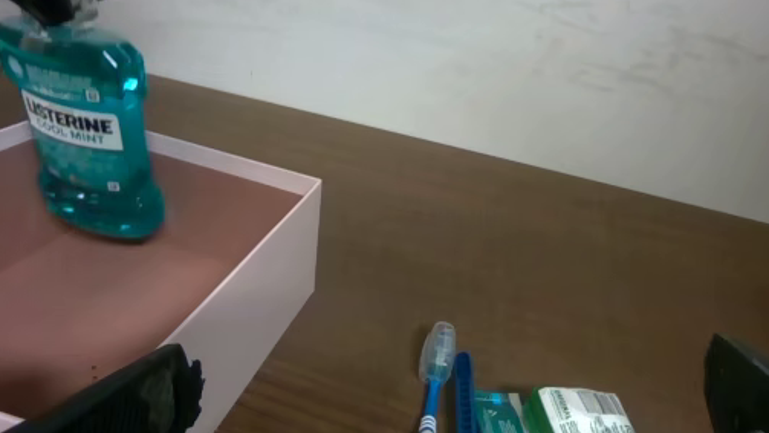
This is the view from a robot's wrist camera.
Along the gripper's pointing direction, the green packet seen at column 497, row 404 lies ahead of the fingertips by 14.3 cm.
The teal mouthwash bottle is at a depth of 26.6 cm.
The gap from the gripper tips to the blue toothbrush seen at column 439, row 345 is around 22.5 cm.
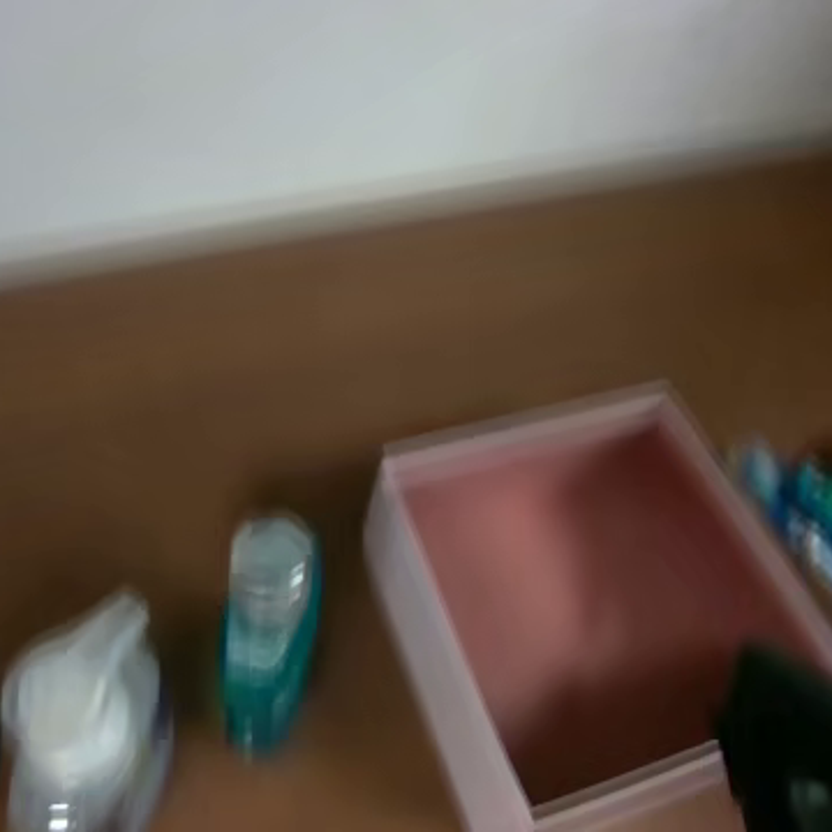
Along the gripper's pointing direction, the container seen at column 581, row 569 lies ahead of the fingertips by 32.6 cm.
